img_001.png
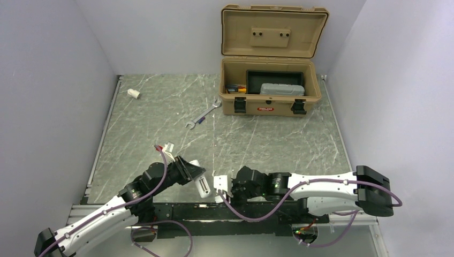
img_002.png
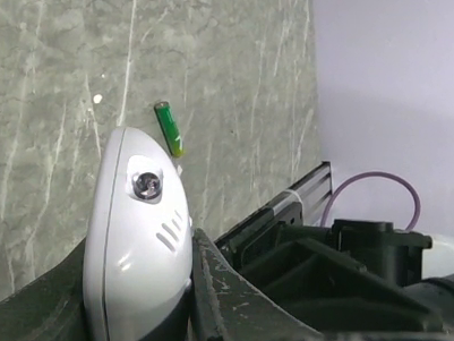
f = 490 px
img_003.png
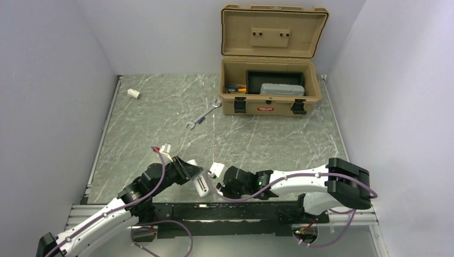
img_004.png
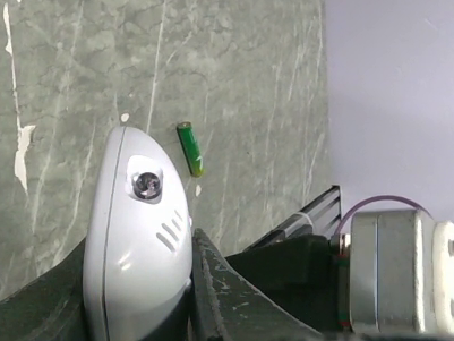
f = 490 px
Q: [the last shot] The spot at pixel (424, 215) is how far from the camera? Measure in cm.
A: The picture puts the spot at pixel (424, 215) at a depth of 16.6cm.
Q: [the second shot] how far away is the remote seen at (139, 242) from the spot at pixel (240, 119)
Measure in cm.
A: Taking depth into account, the spot at pixel (240, 119) and the remote seen at (139, 242) are 39.9cm apart.
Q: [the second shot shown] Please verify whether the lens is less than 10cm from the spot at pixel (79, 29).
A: no
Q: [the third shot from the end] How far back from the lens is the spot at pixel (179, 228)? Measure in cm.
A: The spot at pixel (179, 228) appears at a camera distance of 10.1cm.
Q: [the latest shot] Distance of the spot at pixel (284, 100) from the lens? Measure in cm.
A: Judging by eye, the spot at pixel (284, 100) is 57.6cm from the camera.
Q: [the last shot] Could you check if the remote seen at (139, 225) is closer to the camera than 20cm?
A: yes
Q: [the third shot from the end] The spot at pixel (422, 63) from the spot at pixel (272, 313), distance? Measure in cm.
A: distance from the spot at pixel (422, 63) to the spot at pixel (272, 313) is roughly 70.1cm
